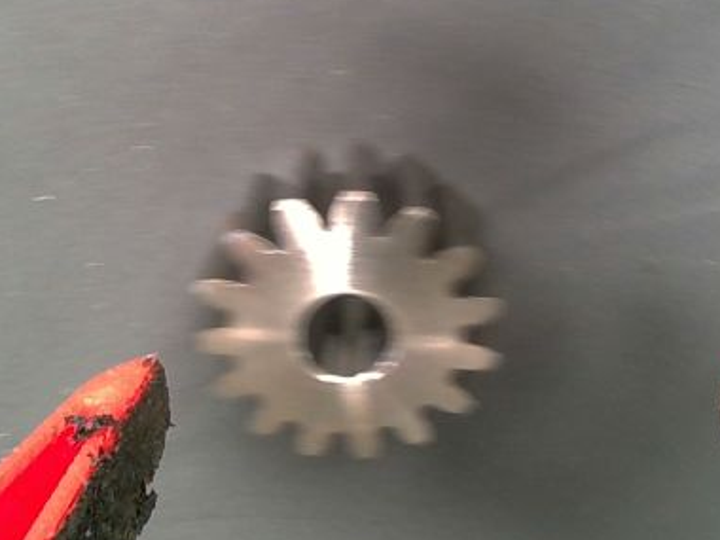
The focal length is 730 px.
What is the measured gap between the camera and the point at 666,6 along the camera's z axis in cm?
12.7

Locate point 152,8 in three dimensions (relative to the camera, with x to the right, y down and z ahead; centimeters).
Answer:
(-3.7, -4.7, 12.8)

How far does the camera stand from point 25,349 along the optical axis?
16.0 cm

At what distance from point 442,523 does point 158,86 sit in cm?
12.1

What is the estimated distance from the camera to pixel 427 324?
0.137m

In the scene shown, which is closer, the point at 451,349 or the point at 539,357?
the point at 451,349

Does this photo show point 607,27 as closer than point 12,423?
Yes

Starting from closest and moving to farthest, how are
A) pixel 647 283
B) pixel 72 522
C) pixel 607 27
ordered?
1. pixel 72 522
2. pixel 607 27
3. pixel 647 283

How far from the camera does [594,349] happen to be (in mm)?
159

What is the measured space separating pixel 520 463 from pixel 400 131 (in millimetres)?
84

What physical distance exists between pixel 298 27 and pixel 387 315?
0.055 metres

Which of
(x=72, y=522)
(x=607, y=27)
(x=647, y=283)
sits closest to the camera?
(x=72, y=522)

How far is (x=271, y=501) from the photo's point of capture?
181 mm

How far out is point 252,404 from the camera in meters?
0.166

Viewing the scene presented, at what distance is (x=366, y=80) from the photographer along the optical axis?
0.440 feet

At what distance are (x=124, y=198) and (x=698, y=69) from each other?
11.4 centimetres

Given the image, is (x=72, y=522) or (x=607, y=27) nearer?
(x=72, y=522)

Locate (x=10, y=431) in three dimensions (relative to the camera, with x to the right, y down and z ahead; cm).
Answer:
(-7.8, 3.5, 16.9)

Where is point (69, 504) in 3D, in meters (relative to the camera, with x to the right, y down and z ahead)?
(-0.028, 0.023, 0.074)

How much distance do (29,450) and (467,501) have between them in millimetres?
121

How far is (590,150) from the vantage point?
140 mm

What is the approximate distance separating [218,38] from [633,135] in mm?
81

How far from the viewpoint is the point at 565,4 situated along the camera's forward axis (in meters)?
0.127
